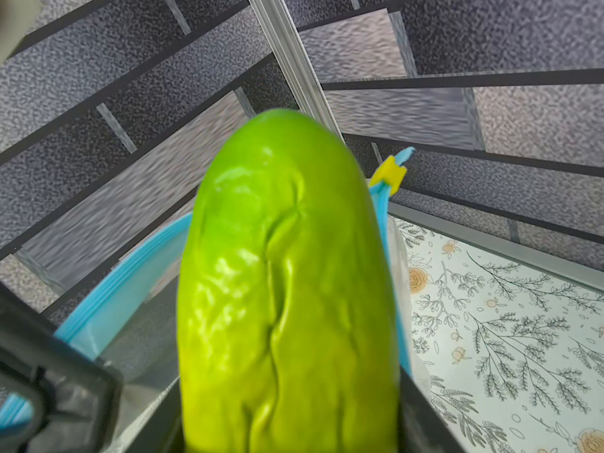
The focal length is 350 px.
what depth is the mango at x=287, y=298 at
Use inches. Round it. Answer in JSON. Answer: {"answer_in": 3}
